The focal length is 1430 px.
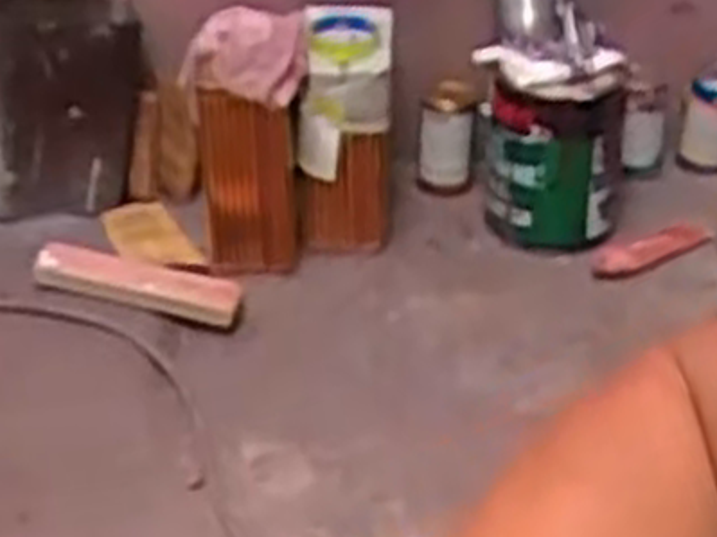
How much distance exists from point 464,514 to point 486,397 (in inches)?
7.49

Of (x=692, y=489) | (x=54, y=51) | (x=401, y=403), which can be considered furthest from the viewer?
(x=54, y=51)

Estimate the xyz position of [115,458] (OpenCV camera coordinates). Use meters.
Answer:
(-0.223, 0.175, 1.312)

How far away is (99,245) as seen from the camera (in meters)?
1.58

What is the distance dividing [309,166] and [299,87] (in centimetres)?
10.8

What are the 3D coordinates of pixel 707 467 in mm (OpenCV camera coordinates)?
(103, 59, 423)

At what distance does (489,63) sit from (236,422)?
55.7 cm

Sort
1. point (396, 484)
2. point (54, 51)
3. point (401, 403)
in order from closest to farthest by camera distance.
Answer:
point (396, 484) < point (401, 403) < point (54, 51)

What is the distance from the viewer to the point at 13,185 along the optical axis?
1.63 metres

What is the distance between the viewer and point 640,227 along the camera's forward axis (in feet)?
5.70

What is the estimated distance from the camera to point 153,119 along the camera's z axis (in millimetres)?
1723

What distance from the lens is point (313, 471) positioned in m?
1.32

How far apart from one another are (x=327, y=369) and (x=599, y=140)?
41.2 cm

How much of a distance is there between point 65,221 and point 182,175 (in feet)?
0.58

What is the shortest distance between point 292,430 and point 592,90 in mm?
538

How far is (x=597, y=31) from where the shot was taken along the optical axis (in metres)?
1.65

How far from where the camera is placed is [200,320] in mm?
1540

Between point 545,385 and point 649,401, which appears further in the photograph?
point 545,385

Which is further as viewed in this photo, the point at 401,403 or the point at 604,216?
the point at 604,216

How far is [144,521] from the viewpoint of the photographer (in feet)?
4.05

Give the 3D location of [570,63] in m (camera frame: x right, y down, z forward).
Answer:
(0.237, -0.229, 1.603)

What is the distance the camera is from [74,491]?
1.26 m

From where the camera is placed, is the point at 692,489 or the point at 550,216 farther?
the point at 550,216
